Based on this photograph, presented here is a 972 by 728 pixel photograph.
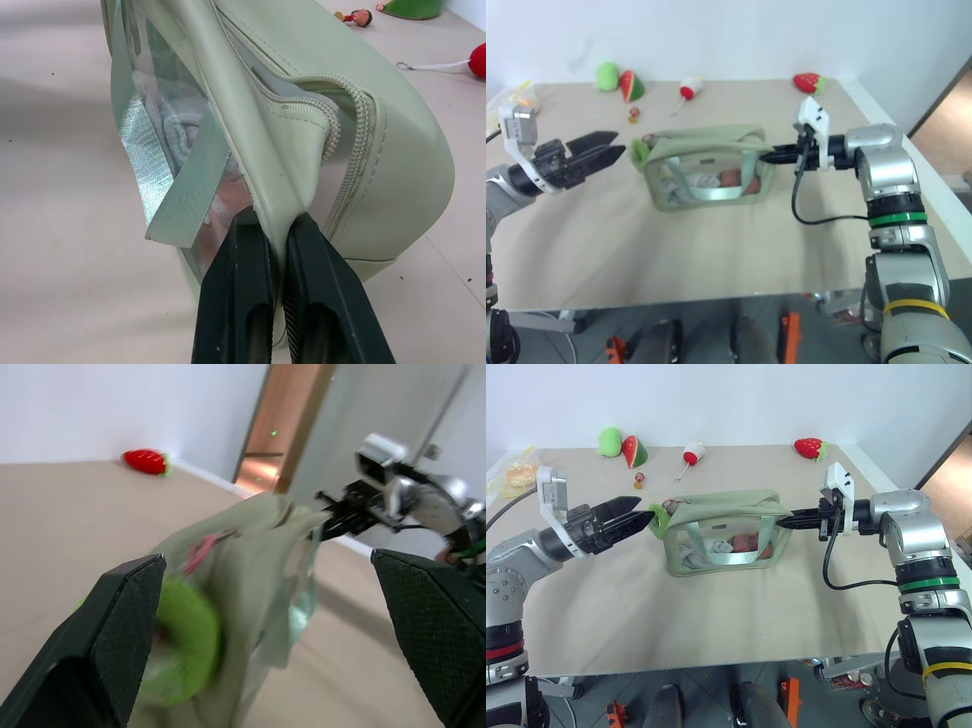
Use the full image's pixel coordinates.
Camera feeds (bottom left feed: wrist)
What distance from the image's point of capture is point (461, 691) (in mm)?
62

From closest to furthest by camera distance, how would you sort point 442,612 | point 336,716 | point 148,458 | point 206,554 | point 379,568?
point 442,612 → point 379,568 → point 206,554 → point 336,716 → point 148,458

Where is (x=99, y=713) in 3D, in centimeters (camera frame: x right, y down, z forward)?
(-3.1, 3.5, 6.2)

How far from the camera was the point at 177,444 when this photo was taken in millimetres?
901

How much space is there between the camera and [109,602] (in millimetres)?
65

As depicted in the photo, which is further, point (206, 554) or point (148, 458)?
point (148, 458)

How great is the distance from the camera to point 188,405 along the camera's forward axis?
0.862 meters

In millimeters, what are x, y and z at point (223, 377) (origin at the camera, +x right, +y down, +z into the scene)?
(-68, -539, 934)

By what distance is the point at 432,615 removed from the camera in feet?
0.232

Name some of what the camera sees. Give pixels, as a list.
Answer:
- ring (176, 640)

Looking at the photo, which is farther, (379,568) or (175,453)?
(175,453)

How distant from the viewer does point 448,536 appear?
379mm

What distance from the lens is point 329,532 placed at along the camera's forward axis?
1.253ft

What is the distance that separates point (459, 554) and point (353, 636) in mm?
177

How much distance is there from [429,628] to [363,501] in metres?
0.314

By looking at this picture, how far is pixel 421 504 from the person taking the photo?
1.208 feet

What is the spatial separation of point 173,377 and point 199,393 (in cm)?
11.4

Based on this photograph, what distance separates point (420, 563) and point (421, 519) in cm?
35.7
